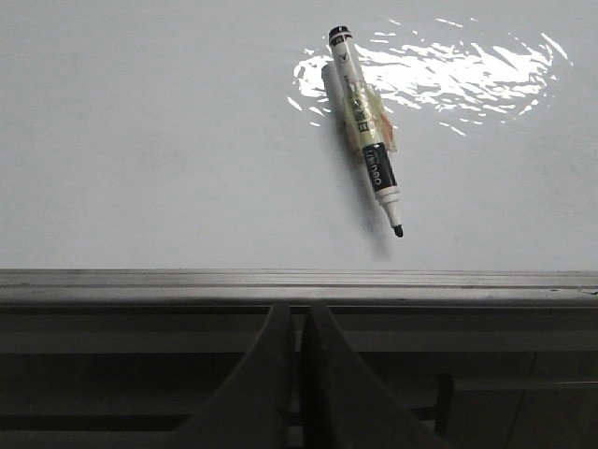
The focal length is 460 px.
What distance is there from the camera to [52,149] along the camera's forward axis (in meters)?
0.284

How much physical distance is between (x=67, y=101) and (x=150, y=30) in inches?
2.80

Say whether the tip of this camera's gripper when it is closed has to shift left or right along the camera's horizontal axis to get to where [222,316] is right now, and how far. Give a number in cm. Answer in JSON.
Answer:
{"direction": "left", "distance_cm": 4.5}

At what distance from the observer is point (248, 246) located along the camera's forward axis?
280 millimetres

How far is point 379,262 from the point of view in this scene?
0.934 feet

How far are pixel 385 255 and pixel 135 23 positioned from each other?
22.4 centimetres

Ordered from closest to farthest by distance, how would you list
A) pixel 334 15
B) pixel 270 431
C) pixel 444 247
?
pixel 270 431 < pixel 444 247 < pixel 334 15

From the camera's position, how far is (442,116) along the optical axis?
31.2 centimetres

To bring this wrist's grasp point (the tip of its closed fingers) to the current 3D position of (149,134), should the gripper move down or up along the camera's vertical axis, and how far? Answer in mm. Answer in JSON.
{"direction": "up", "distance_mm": 78}

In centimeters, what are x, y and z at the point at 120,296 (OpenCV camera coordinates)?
(-10.2, 5.1, 26.3)

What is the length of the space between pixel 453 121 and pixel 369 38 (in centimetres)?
8.1

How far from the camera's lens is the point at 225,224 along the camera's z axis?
0.923ft

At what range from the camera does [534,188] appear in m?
0.304

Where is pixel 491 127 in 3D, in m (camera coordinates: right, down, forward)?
(0.129, -0.053, 0.312)

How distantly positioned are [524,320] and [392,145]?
0.137 metres

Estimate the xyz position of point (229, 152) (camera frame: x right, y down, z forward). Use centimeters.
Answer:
(-4.5, -3.4, 29.3)

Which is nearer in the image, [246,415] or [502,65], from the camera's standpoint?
[246,415]

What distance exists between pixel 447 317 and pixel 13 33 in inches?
13.00

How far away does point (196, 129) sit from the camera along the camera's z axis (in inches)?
11.60

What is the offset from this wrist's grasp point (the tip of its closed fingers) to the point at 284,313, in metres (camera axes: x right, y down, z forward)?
(-0.003, -0.008, -0.011)

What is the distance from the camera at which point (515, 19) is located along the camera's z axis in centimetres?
33.3

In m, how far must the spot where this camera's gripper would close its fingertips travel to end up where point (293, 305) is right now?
0.160

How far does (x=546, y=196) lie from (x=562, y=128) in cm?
5.1

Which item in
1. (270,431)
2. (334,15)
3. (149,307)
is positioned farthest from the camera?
(334,15)

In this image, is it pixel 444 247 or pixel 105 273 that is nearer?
pixel 105 273

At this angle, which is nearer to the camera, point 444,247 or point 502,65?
point 444,247

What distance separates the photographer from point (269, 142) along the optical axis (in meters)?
0.297
